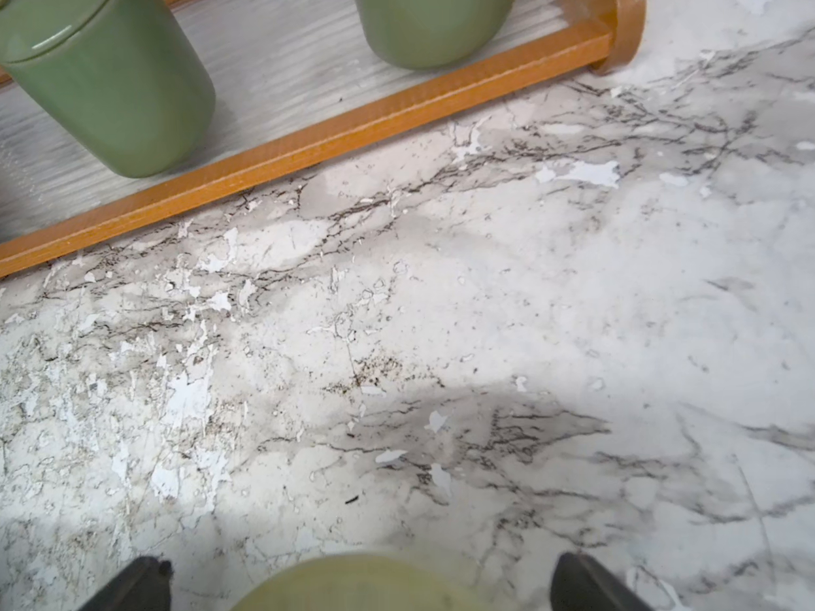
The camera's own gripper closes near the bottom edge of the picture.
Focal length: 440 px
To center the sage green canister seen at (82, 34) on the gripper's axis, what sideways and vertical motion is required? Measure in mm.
left 107, then up 110
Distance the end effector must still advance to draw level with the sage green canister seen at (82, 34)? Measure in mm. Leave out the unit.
140
